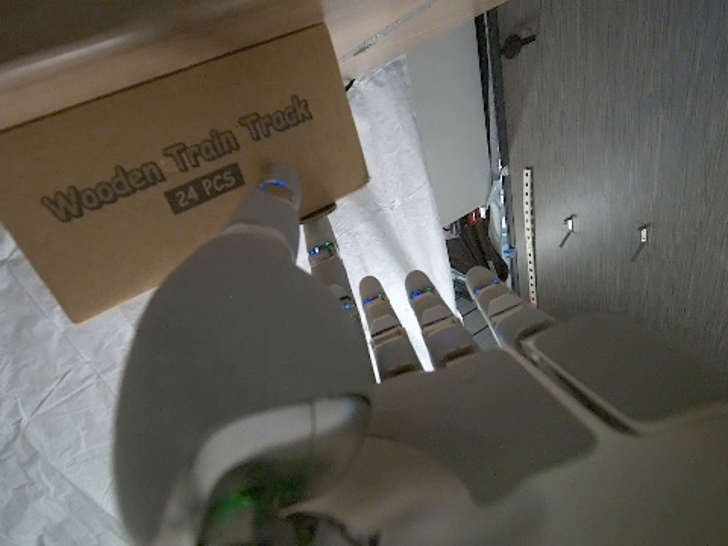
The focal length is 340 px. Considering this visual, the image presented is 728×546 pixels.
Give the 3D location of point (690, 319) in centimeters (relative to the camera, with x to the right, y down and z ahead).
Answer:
(125.1, 17.2, 149.5)

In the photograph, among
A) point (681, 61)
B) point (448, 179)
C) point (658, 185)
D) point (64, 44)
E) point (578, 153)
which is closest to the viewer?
point (64, 44)

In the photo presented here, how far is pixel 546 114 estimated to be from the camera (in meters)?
1.634

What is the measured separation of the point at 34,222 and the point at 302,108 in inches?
4.31

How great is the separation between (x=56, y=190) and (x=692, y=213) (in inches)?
69.52

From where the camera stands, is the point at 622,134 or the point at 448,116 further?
the point at 448,116

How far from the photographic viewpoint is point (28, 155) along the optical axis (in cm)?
10.1

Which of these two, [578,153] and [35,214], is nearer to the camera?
[35,214]

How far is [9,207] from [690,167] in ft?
5.670

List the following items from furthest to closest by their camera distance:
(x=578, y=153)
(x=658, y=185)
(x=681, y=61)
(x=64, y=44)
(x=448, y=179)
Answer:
1. (x=448, y=179)
2. (x=578, y=153)
3. (x=658, y=185)
4. (x=681, y=61)
5. (x=64, y=44)

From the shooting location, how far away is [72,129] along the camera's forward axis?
0.106 m

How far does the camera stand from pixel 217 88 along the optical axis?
126 mm

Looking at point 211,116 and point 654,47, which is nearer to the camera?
point 211,116

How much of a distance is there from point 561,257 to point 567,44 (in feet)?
2.848

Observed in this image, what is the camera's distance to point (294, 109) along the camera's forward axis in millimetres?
143

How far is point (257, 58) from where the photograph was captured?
0.431 feet

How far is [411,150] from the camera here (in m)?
0.910

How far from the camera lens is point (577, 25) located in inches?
54.90

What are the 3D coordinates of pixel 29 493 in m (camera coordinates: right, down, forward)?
(-0.811, 0.493, 0.688)

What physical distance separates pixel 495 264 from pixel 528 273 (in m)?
0.213

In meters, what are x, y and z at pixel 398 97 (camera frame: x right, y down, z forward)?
(0.076, -0.390, 0.857)

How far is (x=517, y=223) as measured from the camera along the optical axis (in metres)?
1.998

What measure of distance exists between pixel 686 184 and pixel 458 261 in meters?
1.225
